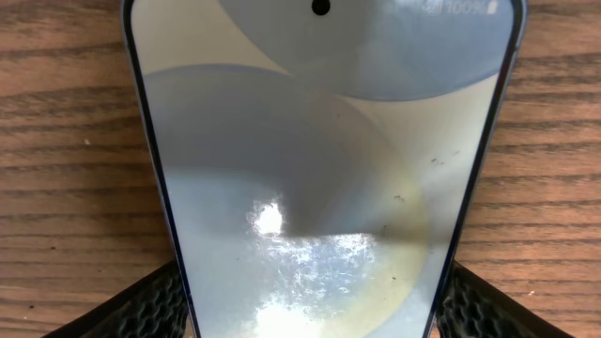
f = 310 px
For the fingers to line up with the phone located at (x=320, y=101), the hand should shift 5 mm to the right.
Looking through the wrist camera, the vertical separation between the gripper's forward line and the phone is 56 mm up.
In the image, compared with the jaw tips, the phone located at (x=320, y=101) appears higher.
